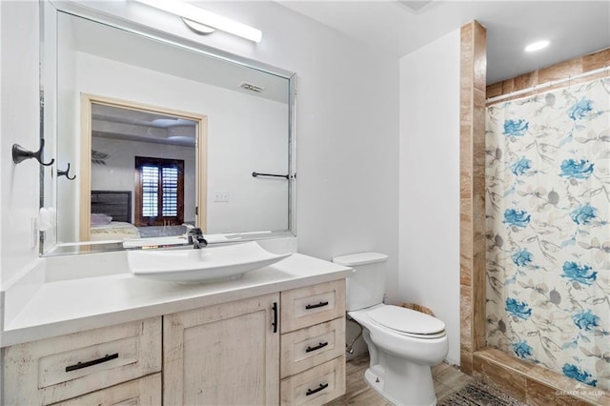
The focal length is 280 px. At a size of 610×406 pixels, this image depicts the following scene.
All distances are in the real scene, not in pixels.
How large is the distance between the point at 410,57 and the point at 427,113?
1.69ft

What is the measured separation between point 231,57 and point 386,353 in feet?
6.35

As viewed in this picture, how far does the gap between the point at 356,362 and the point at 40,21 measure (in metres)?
2.50

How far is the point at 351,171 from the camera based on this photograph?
208cm

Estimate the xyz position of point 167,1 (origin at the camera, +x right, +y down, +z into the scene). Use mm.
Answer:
(-671, -982, 1387)

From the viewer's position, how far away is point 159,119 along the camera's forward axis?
142 cm

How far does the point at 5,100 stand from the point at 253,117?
1111mm

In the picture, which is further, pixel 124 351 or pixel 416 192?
pixel 416 192

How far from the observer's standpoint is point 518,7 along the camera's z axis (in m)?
1.78

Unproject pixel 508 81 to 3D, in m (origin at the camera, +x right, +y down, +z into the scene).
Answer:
(2.06, -1.23, 2.88)

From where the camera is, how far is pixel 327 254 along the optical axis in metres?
1.95

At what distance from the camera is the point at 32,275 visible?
3.18 ft

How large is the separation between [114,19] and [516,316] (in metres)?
2.98

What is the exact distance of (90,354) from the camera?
82 cm

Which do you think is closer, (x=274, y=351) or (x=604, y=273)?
(x=274, y=351)

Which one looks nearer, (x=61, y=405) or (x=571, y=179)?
(x=61, y=405)

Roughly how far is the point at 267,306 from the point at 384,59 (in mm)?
2086

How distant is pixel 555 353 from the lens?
1887 mm

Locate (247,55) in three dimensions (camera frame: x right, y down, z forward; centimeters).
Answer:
(-33, -85, 164)

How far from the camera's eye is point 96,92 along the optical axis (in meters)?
1.29

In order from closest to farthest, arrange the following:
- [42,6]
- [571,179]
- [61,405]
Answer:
[61,405] < [42,6] < [571,179]

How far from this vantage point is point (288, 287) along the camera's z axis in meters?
1.18

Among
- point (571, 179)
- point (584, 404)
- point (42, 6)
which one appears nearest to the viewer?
point (42, 6)
